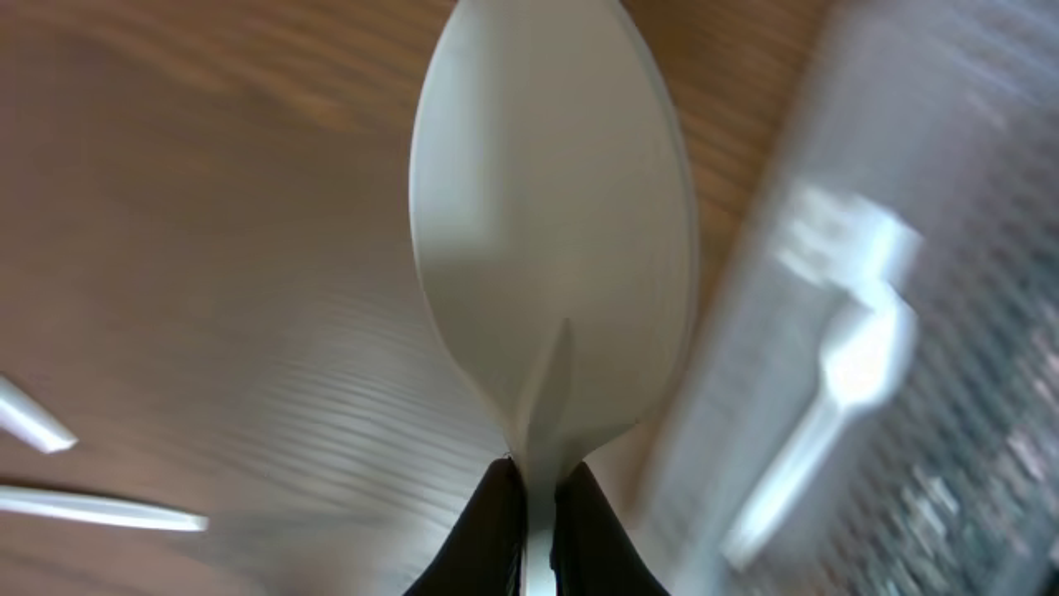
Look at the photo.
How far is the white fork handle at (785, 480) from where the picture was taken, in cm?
29.5 centimeters
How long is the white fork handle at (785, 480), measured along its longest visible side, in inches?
4.2 inches
